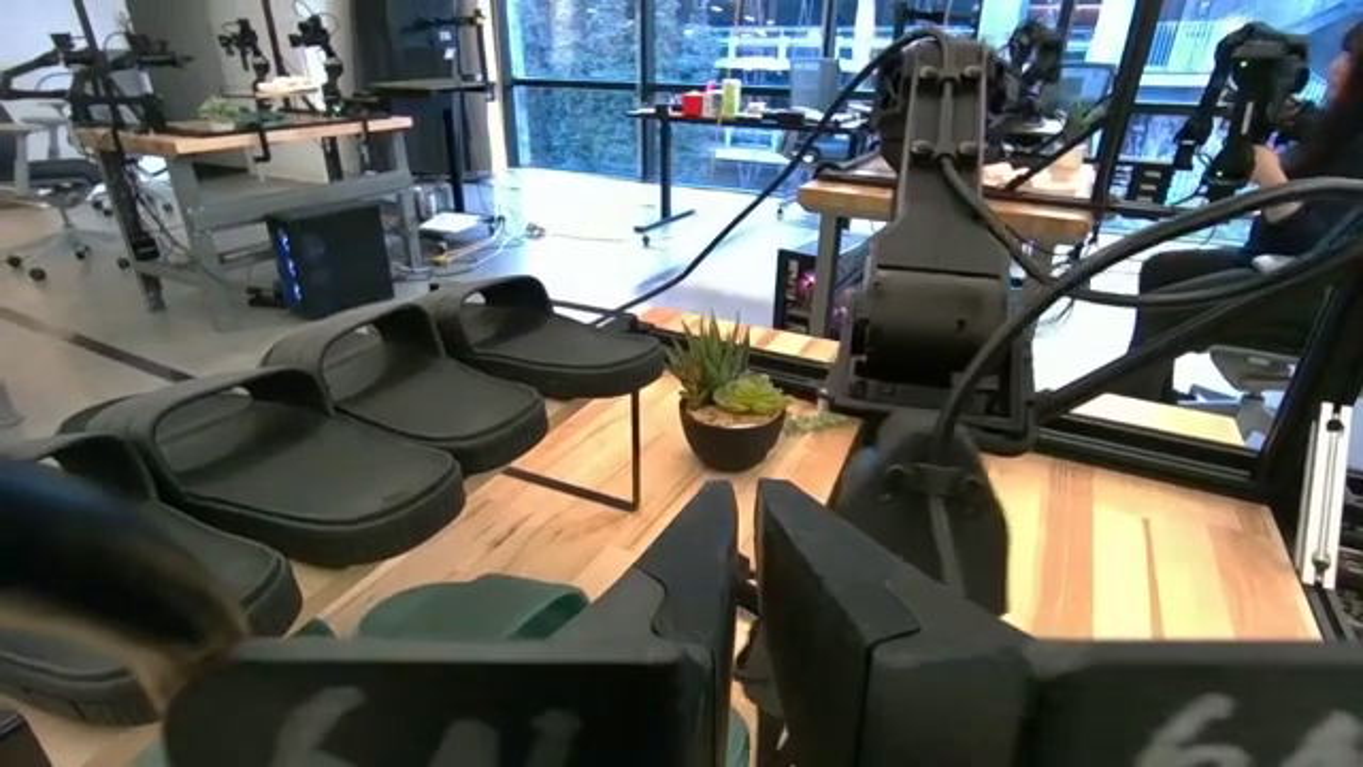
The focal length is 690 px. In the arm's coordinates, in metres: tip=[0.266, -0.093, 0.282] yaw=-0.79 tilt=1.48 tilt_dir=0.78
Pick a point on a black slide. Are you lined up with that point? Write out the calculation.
Black slide: at (414, 393)
Where the gripper would land if lowered straight down: below the picture
Offset right in the picture ≈ -0.169 m
Offset up in the picture ≈ 0.284 m
Picture right, in the arm's axes = (cos(yaw), sin(yaw)) = (cos(-0.79), sin(-0.79)) = (0.704, -0.710)
Picture up, in the arm's axes = (-sin(yaw), cos(yaw)) = (0.710, 0.704)
Move = offset right × picture right + offset up × picture up = -0.169 × (0.704, -0.710) + 0.284 × (0.710, 0.704) = (0.083, 0.320) m
New position = tip + move = (0.266, -0.093) + (0.083, 0.320) = (0.349, 0.227) m
Distance to move = √(0.083² + 0.320²) = 0.331 m
Lined up (within 0.02 m)? 0.331 ≥ 0.02, so no
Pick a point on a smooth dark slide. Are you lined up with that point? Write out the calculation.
Smooth dark slide: at (286, 471)
Where the gripper would land if lowered straight down: below the picture
Offset right in the picture ≈ -0.199 m
Offset up in the picture ≈ 0.193 m
Picture right, in the arm's axes = (cos(yaw), sin(yaw)) = (cos(-0.79), sin(-0.79)) = (0.704, -0.710)
Picture up, in the arm's axes = (-sin(yaw), cos(yaw)) = (0.710, 0.704)
Move = offset right × picture right + offset up × picture up = -0.199 × (0.704, -0.710) + 0.193 × (0.710, 0.704) = (-0.003, 0.277) m
New position = tip + move = (0.266, -0.093) + (-0.003, 0.277) = (0.263, 0.184) m
Distance to move = √((-0.003)² + 0.277²) = 0.277 m
Lined up (within 0.02 m)? 0.277 ≥ 0.02, so no
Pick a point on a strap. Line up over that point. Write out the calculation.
Strap: at (405, 327)
Where the gripper would land if lowered straight down: below the picture
Offset right in the picture ≈ -0.197 m
Offset up in the picture ≈ 0.350 m
Picture right, in the arm's axes = (cos(yaw), sin(yaw)) = (cos(-0.79), sin(-0.79)) = (0.704, -0.710)
Picture up, in the arm's axes = (-sin(yaw), cos(yaw)) = (0.710, 0.704)
Move = offset right × picture right + offset up × picture up = -0.197 × (0.704, -0.710) + 0.350 × (0.710, 0.704) = (0.110, 0.386) m
New position = tip + move = (0.266, -0.093) + (0.110, 0.386) = (0.376, 0.293) m
Distance to move = √(0.110² + 0.386²) = 0.401 m
Lined up to begin with (within 0.02 m)? 0.401 ≥ 0.02, so no
